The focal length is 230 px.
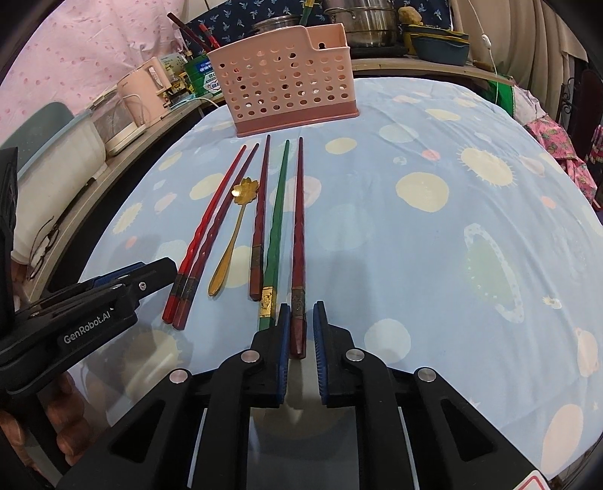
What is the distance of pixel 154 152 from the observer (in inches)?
19.75

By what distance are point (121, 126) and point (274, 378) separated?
0.827 meters

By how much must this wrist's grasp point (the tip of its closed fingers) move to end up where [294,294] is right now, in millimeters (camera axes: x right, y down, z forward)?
(-6, -13, 3)

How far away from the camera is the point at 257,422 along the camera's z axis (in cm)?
9.4

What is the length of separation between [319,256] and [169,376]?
0.110 metres

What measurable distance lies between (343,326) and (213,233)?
0.129 meters

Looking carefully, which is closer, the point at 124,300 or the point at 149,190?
the point at 124,300

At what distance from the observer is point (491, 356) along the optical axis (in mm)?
83

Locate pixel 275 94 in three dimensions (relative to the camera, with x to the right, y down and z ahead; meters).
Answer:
(-0.036, -0.211, 0.258)

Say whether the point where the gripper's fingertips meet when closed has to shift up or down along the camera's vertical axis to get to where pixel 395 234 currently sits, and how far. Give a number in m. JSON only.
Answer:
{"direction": "up", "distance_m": 0.049}

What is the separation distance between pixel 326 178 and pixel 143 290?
0.549 feet

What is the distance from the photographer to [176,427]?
0.044m

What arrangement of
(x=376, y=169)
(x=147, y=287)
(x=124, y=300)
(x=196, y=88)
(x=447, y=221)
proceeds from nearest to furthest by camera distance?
1. (x=124, y=300)
2. (x=147, y=287)
3. (x=447, y=221)
4. (x=376, y=169)
5. (x=196, y=88)

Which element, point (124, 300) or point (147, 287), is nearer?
point (124, 300)

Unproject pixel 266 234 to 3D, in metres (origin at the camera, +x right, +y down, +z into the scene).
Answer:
(-0.027, -0.014, 0.172)

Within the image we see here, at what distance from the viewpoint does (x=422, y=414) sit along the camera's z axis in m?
0.051

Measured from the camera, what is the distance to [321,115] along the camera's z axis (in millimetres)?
281

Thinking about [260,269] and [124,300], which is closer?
[124,300]

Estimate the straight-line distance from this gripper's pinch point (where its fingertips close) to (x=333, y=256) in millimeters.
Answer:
42

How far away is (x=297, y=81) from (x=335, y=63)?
5.6 cm

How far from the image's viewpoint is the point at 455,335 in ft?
0.319

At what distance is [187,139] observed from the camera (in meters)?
0.387

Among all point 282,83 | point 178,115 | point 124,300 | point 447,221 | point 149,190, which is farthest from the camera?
point 178,115

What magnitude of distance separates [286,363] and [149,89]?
0.916 metres

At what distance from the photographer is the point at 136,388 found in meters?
0.112

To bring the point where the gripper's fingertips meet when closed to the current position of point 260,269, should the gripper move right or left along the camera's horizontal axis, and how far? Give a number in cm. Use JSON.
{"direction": "left", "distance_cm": 2.9}

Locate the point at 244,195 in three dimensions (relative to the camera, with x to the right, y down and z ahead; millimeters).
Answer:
(-53, -52, 201)
